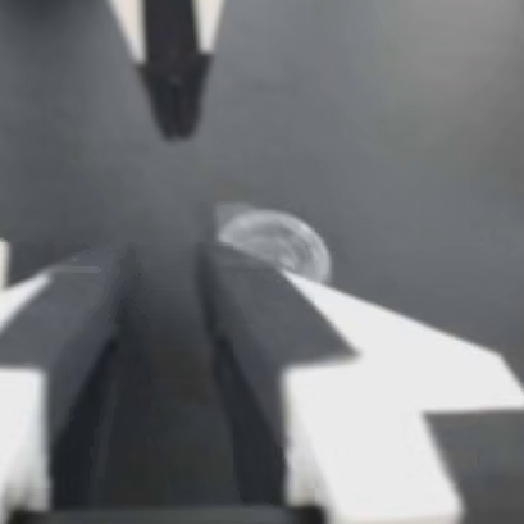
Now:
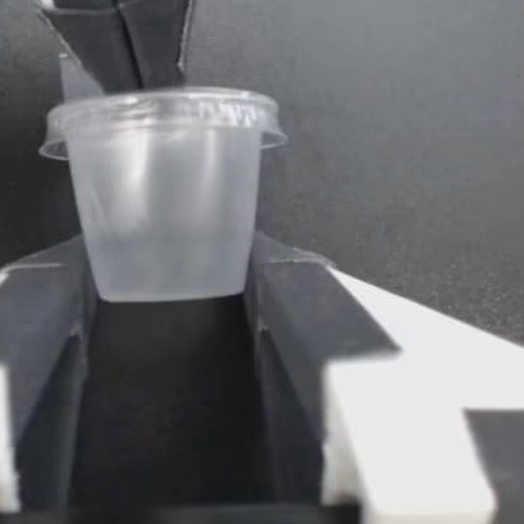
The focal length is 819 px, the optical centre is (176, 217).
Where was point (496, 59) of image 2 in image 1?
[430, 223]
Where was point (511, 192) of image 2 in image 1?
[438, 281]
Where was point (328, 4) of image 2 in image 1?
[347, 195]
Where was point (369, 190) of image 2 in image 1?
[367, 276]
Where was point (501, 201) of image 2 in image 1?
[433, 285]
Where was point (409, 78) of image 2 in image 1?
[387, 229]
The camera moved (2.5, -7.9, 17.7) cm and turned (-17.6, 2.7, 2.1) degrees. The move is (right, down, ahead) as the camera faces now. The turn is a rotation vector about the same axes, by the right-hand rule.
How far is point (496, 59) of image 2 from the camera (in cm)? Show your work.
Match in image 1: (430, 223)
Lens distortion: small
Corrected for the turn = (430, 223) rotated by (17.6, -2.7, -2.1) degrees = (394, -44)
Disparity in y = -44 - 59 = -103 px
Pixels from centre = -44 - 217 = -261 px
Depth = (focal length * move down - pixels from centre * move ahead) / disparity = (819 * (-7.9) - (-261) * 17.7) / (-103) = (-6470.1 - (-4619.7)) / (-103) = -1850.4 / (-103) = 18.0 cm
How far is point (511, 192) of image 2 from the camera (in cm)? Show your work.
Match in image 1: (438, 281)
Lens distortion: small
Corrected for the turn = (438, 281) rotated by (17.6, -2.7, -2.1) degrees = (399, 18)
Disparity in y = 18 - 192 = -174 px
Pixels from centre = 18 - 217 = -199 px
Depth = (focal length * move down - pixels from centre * move ahead) / disparity = (819 * (-7.9) - (-199) * 17.7) / (-174) = (-6470.1 - (-3522.3)) / (-174) = -2947.8 / (-174) = 16.9 cm
